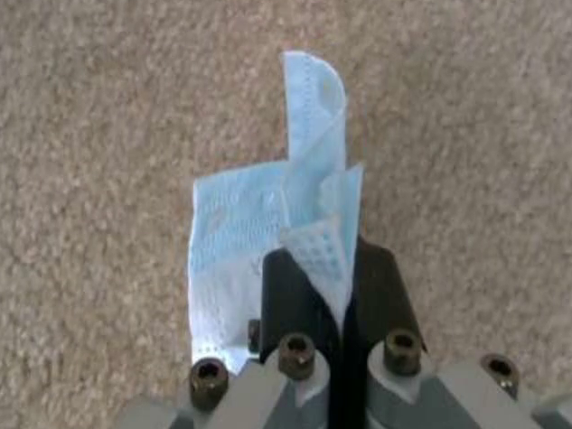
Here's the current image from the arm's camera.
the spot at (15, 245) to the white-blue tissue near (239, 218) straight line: 7.0 cm
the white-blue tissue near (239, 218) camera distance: 13.0 cm
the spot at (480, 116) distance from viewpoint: 12.9 cm
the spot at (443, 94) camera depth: 13.0 cm
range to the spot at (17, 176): 13.6 cm
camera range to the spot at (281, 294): 10.7 cm
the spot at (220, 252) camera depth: 13.0 cm
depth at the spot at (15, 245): 13.4 cm
